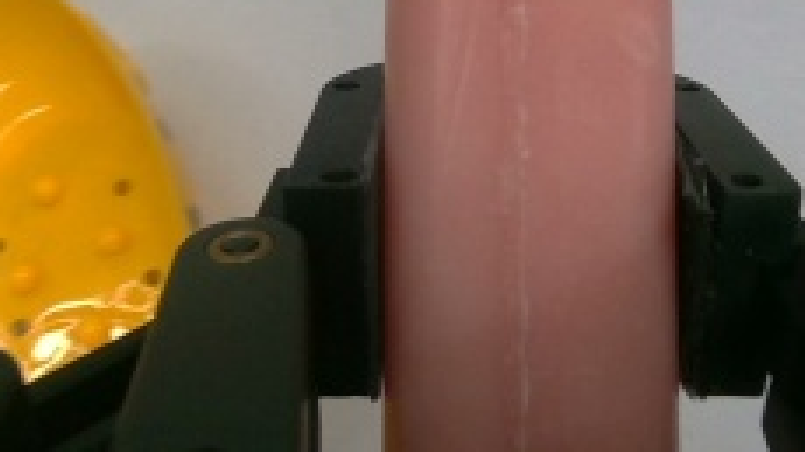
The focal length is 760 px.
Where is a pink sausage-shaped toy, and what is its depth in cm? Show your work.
Position in the image: (530, 331)
Opposite edges: (386, 211), (673, 211)
Apparent span = 673 − 386 = 287 px
True span ≈ 3.1 cm
Depth = focal length × true span ÷ apparent span = 760 × 3.1 ÷ 287 = 8.2 cm
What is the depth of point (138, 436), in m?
0.054
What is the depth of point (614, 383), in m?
0.076
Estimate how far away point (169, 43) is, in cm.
21.9
